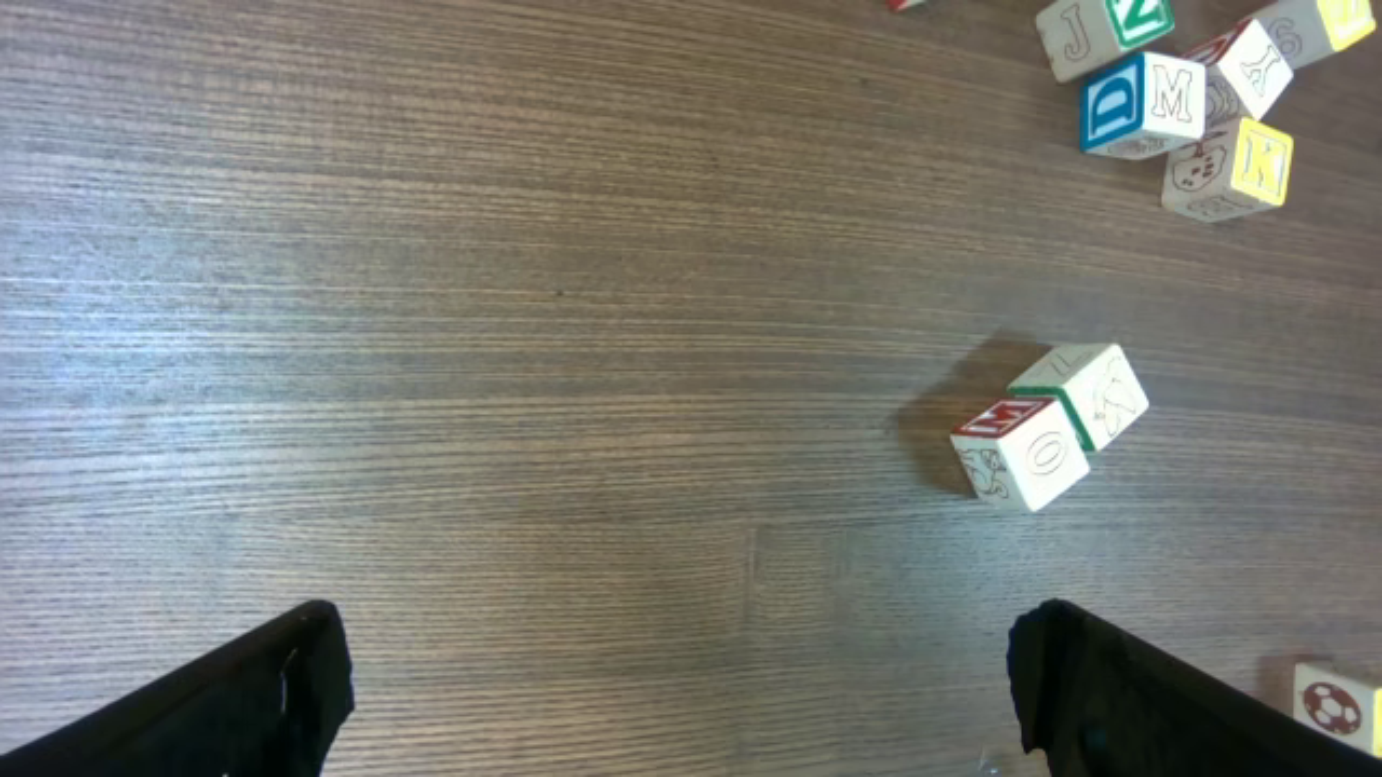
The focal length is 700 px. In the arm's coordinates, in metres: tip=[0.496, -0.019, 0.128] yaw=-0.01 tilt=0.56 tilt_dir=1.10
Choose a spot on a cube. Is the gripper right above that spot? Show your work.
Cube: at (1015, 443)
Spot straight below the gripper: (573, 506)
Offset right in the image ≈ 0.149 m
Offset up in the image ≈ 0.022 m
Image right, in the arm's axes = (cos(yaw), sin(yaw)) = (cos(-0.01), sin(-0.01)) = (1.000, -0.010)
Image up, in the arm's axes = (-sin(yaw), cos(yaw)) = (0.010, 1.000)
Move = offset right × image right + offset up × image up = 0.149 × (1.000, -0.010) + 0.022 × (0.010, 1.000) = (0.149, 0.021) m
New position = tip + move = (0.496, -0.019) + (0.149, 0.021) = (0.645, 0.002) m
Length of the move = √(0.149² + 0.021²) = 0.150 m
Lined up (within 0.02 m)? 0.150 ≥ 0.02, so no
